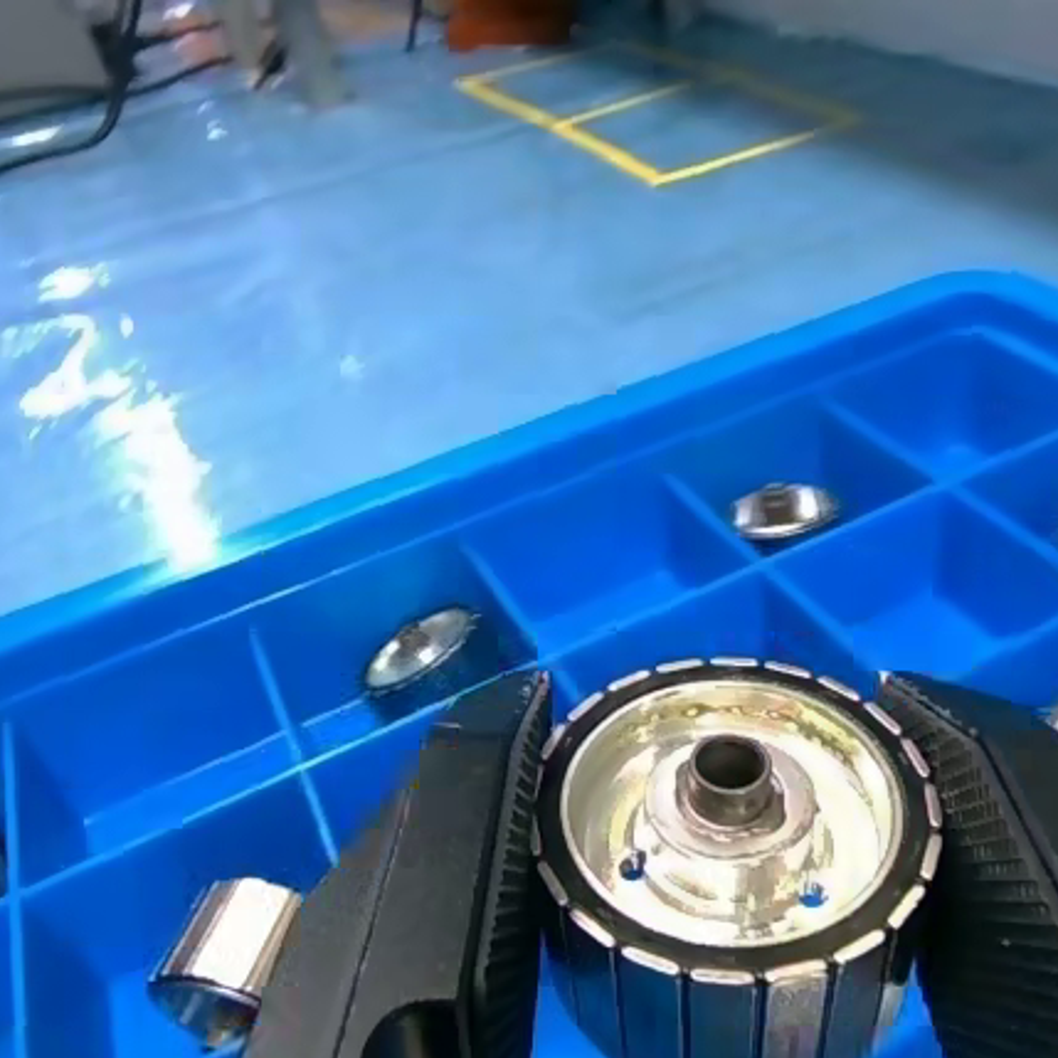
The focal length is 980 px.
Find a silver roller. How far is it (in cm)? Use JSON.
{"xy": [726, 864], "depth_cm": 7.7}
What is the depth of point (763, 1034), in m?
0.073
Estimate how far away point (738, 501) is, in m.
0.255
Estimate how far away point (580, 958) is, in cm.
7.7
